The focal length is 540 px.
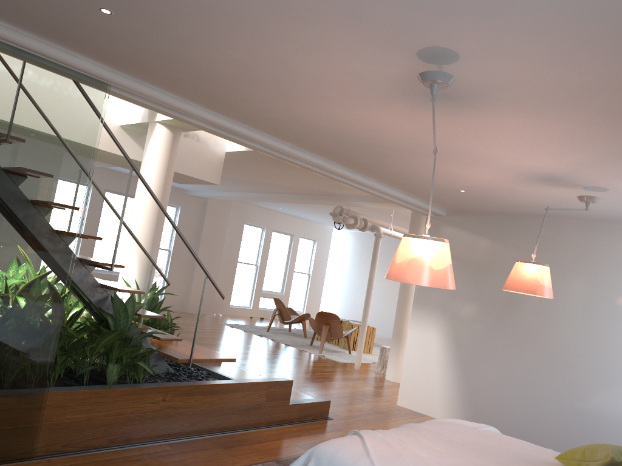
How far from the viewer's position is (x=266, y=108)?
11.4ft

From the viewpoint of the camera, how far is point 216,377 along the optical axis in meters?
4.53

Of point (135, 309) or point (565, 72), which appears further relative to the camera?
point (135, 309)

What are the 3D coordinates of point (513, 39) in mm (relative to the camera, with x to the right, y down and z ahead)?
(763, -731, 2030)

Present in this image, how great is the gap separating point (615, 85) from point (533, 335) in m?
3.72

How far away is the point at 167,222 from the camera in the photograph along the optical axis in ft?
39.2

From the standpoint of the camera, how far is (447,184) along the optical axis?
190 inches

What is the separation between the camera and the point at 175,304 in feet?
39.8

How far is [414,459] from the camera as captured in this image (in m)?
2.54

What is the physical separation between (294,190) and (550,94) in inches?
272

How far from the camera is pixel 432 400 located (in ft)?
19.9

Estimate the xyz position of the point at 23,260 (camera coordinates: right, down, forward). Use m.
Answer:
(-1.61, 0.16, 3.02)

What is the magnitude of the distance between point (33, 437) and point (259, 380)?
6.28ft

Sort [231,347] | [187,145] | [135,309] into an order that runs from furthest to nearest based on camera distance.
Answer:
[231,347]
[187,145]
[135,309]

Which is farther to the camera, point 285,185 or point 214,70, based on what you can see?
point 285,185

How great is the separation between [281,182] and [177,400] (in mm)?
5165

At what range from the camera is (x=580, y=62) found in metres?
2.13

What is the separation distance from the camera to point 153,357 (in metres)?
4.27

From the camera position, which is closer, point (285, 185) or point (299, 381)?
point (299, 381)

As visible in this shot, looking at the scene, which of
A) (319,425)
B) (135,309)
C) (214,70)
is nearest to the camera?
(214,70)

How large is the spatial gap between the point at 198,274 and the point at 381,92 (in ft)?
33.3

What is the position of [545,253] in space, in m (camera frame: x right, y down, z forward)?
(2.40, 0.21, 5.52)

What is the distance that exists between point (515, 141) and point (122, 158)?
4.35 metres
